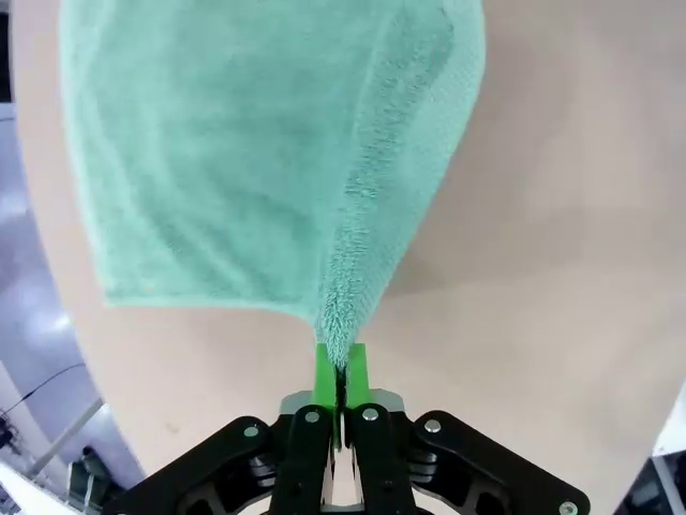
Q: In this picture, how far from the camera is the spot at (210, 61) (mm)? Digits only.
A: 214
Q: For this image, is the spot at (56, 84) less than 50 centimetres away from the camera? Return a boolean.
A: True
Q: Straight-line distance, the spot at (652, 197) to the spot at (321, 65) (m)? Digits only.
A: 0.223
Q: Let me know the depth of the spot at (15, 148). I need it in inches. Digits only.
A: 53.8
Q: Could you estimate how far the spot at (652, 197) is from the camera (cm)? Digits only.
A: 19.0
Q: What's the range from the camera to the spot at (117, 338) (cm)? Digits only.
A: 33.3
